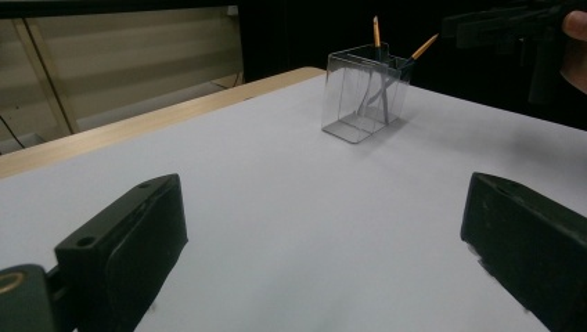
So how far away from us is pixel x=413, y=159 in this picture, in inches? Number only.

14.2

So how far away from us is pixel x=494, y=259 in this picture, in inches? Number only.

3.2

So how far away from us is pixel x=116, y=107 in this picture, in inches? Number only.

55.6

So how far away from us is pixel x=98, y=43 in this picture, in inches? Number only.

49.2

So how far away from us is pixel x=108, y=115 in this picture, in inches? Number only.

55.0

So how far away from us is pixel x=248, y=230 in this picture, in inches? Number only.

10.0

